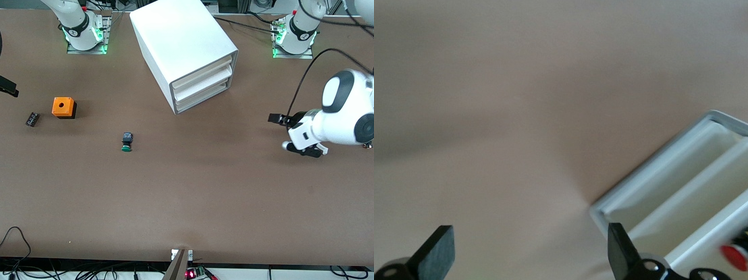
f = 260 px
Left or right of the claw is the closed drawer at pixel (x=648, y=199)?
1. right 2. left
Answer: 1
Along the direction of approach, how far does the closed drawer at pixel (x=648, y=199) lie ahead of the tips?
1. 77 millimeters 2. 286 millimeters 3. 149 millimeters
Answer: 2
